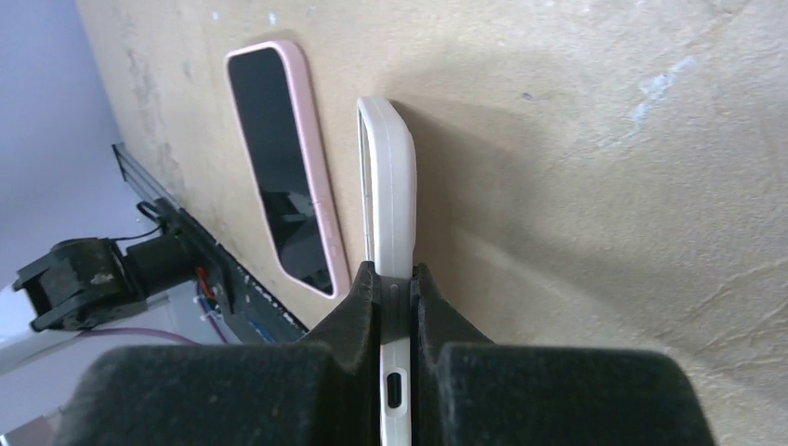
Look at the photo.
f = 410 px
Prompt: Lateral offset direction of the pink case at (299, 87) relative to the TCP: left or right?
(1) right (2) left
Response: 2

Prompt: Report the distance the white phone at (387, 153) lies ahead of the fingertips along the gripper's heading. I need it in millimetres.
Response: 7 mm

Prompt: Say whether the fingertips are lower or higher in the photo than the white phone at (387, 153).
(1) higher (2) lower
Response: 2

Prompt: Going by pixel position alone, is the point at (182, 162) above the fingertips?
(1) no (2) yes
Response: 2

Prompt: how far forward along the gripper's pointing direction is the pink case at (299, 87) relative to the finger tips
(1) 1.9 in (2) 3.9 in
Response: 2

